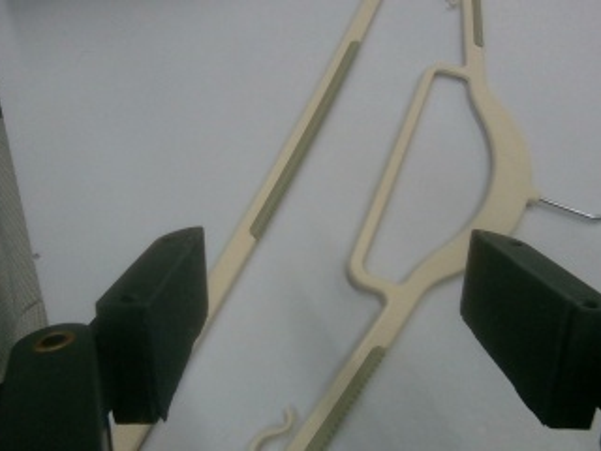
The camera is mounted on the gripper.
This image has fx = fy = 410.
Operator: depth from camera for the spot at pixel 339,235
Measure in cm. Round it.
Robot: 20cm, roughly.
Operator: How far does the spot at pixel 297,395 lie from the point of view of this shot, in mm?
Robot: The camera is 164mm from the spot at pixel 297,395.
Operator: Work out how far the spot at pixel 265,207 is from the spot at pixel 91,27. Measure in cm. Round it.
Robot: 20cm
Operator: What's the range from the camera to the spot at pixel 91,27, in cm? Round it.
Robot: Close to 28cm.
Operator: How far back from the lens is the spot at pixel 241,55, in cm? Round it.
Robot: The spot at pixel 241,55 sits about 26cm away.
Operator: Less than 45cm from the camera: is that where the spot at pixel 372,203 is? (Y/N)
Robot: Y
